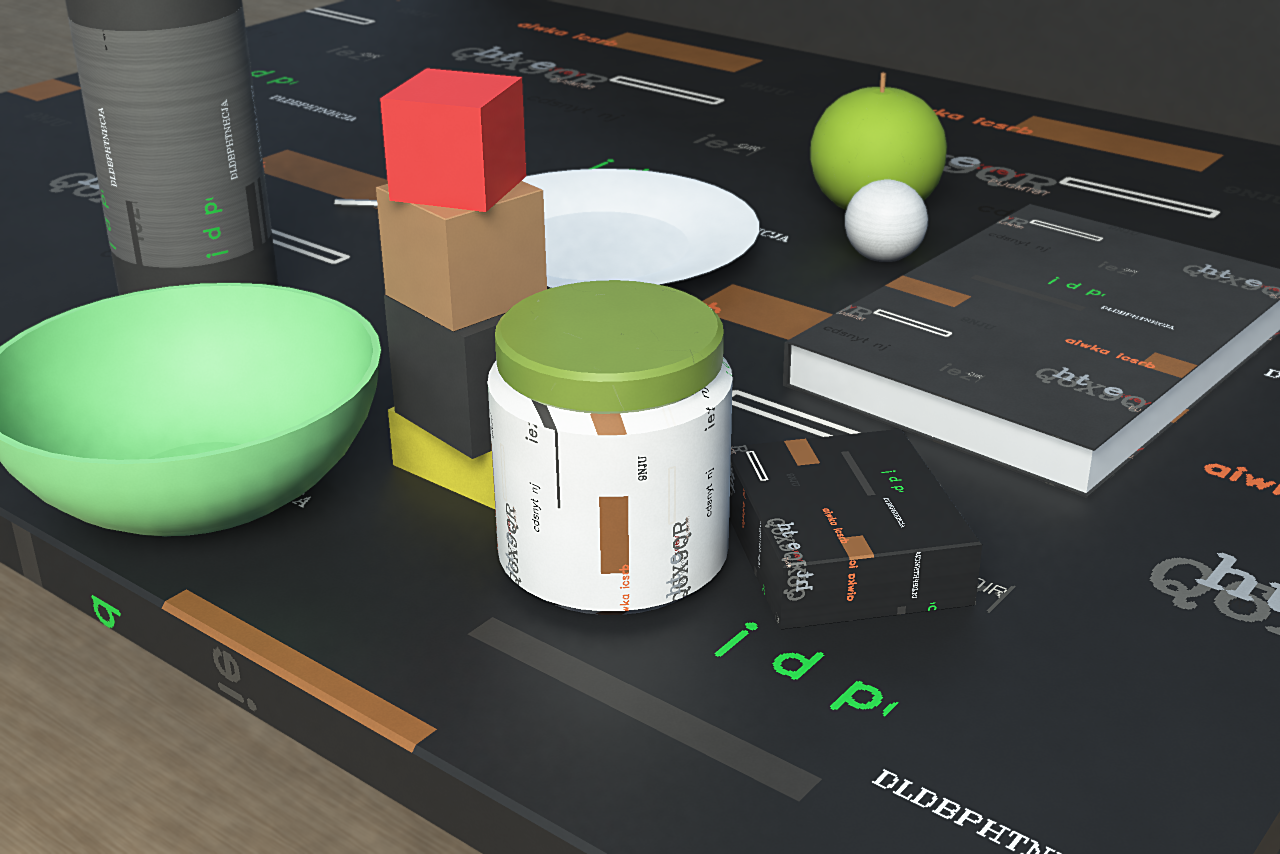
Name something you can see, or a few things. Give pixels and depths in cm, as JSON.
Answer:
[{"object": "plate", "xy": [638, 226], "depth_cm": 87.0}, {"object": "ball", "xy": [886, 220], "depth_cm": 80.7}]

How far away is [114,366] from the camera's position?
66.7 cm

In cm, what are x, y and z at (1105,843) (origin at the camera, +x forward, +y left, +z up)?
(46.1, -13.5, -12.1)

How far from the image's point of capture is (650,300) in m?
0.563

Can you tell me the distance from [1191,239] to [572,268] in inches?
13.26

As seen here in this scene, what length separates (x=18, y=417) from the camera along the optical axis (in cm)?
62.3

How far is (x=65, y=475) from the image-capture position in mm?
553

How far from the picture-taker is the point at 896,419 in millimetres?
679

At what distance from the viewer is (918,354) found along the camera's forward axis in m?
0.689

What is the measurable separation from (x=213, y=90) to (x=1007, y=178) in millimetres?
473

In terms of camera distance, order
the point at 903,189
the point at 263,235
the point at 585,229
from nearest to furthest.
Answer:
1. the point at 263,235
2. the point at 903,189
3. the point at 585,229

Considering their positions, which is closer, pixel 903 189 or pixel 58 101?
pixel 903 189

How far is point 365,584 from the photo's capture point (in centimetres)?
57.8

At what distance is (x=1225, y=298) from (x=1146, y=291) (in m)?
0.035

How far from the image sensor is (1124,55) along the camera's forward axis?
1076 millimetres

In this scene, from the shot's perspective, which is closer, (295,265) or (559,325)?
(559,325)

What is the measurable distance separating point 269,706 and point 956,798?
23.5cm

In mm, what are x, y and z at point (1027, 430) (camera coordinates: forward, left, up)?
(636, -156, -1)
